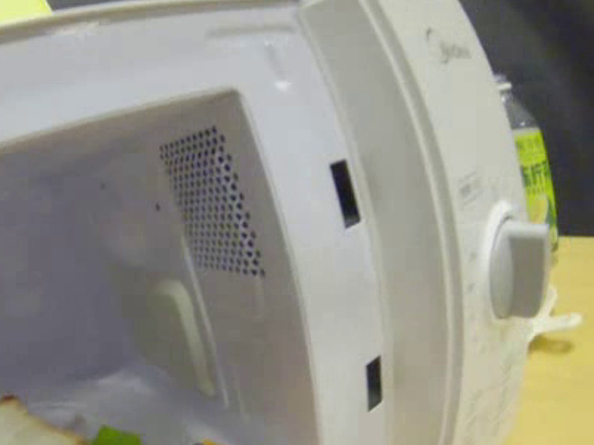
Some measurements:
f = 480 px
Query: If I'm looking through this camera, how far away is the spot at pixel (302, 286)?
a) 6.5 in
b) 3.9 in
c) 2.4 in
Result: a) 6.5 in
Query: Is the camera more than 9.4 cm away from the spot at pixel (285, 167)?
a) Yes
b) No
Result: a) Yes
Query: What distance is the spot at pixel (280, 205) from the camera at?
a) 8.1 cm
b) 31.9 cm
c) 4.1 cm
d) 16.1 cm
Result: d) 16.1 cm
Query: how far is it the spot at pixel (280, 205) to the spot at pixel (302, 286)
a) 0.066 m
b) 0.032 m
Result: b) 0.032 m
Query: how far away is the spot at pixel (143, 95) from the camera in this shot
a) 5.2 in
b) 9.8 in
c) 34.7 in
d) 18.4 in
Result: a) 5.2 in
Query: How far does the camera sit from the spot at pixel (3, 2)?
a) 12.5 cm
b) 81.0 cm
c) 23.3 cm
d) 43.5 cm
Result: d) 43.5 cm
